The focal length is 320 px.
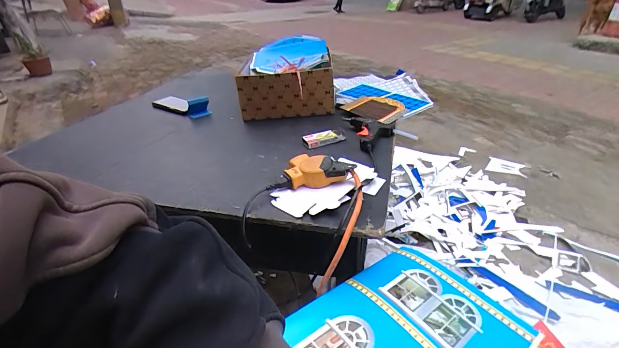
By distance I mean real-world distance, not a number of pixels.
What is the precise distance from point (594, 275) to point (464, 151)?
2.742 ft

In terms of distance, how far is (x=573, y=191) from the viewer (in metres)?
1.345

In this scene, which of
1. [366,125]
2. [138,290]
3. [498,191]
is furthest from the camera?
[498,191]

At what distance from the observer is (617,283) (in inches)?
36.60

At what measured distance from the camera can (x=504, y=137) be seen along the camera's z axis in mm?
1828

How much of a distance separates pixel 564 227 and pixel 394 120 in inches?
33.09

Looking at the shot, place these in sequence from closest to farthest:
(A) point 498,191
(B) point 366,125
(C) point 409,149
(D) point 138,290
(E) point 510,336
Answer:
1. (D) point 138,290
2. (E) point 510,336
3. (B) point 366,125
4. (A) point 498,191
5. (C) point 409,149

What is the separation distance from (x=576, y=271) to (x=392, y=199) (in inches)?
23.02

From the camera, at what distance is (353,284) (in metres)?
0.462

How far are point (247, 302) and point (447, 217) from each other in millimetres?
1103

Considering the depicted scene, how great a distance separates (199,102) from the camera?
0.917 m

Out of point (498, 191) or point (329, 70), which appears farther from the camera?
point (498, 191)

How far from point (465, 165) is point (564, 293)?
723 mm

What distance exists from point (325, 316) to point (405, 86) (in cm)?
73.7

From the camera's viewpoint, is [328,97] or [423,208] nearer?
[328,97]

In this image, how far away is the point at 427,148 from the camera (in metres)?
1.794

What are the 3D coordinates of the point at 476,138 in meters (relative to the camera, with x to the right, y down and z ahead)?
(0.985, -0.209, 1.910)

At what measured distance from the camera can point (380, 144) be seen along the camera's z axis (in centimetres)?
62.6

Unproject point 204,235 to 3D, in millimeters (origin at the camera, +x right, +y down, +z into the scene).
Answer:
(-93, 54, 285)

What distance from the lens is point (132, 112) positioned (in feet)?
3.324

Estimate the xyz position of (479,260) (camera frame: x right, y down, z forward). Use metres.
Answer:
(0.533, 0.271, 1.016)

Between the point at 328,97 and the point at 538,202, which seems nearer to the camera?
the point at 328,97

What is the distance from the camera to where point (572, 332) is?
805 millimetres
